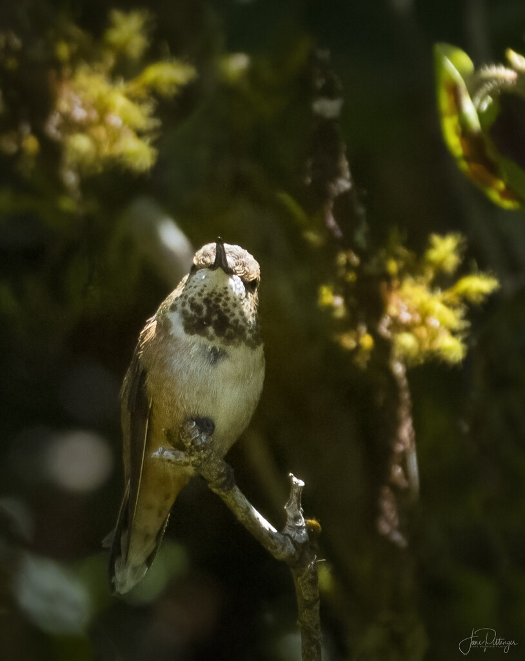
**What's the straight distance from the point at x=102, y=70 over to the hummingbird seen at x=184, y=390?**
Just about 6.9 cm.

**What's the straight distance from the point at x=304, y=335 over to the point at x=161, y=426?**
Just about 3.6 cm.

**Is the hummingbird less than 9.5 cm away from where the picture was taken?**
no

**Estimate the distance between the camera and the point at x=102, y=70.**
I'd say 20.9 cm.

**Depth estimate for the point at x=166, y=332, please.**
It's roughly 19.8 cm from the lens.

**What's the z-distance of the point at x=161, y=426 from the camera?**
About 20.1 cm.

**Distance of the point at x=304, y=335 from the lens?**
Depth: 21.1 cm.

